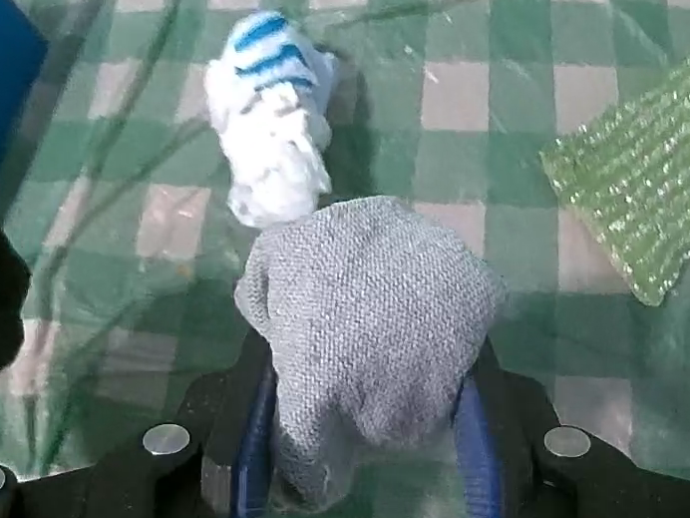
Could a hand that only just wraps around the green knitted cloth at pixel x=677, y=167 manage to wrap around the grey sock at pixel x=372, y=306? Yes
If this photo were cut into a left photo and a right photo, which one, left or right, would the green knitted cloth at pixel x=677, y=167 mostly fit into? Right
